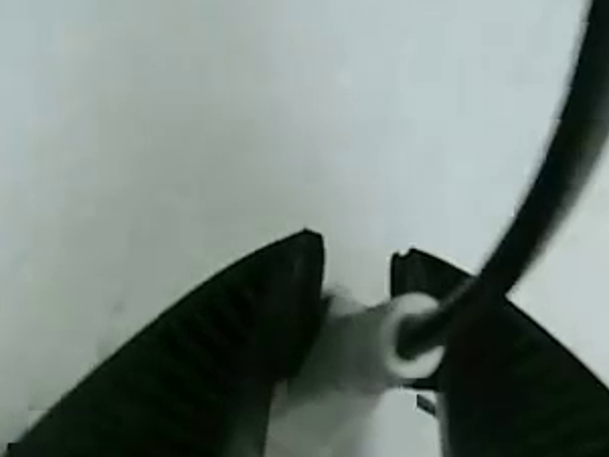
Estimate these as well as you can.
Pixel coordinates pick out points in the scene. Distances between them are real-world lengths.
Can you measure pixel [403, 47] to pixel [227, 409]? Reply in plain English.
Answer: About 19.8 centimeters, straight-line.
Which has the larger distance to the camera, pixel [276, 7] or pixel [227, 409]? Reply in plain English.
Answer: Farther: pixel [276, 7]
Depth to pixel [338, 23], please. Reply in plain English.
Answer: 28.7 centimeters or so.
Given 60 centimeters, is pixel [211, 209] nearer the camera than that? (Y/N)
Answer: Y.
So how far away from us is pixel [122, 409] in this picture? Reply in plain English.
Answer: 10.1 centimeters from the camera.
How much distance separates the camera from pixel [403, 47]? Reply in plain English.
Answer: Around 28.1 centimeters.
